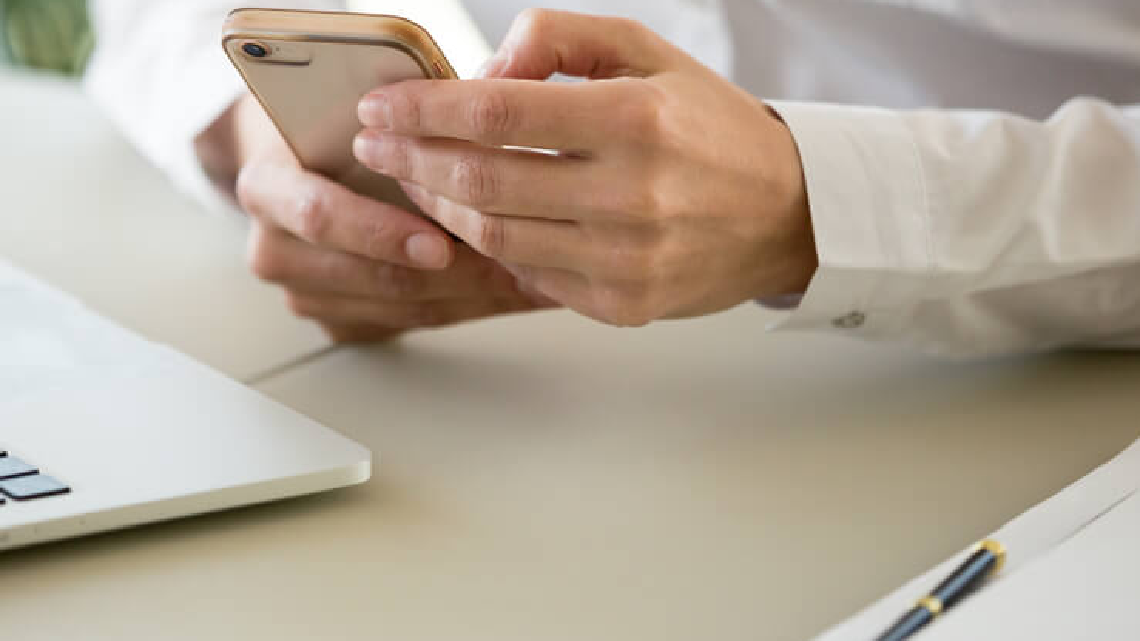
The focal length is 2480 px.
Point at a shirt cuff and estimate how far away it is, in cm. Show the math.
Position in the image: (861, 218)
Endpoints: (852, 107), (870, 335)
Size in the image = sqrt((870 - 852)**2 + (335 - 107)**2) = 229 px
Real size ~ 8.4 cm
Distance = focal length * real size / size in the image = 2480 * 8.4 / 229 = 91.0 cm
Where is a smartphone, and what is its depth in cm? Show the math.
Position in the image: (329, 79)
Endpoints: (227, 17), (415, 211)
Size in the image = sqrt((415 - 227)**2 + (211 - 17)**2) = 270 px
Real size ~ 9.4 cm
Distance = focal length * real size / size in the image = 2480 * 9.4 / 270 = 86.3 cm
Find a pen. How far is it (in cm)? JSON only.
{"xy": [921, 615], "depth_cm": 73.3}
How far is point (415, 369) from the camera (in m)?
0.961
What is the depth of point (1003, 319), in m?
0.946
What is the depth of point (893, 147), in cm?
90.7
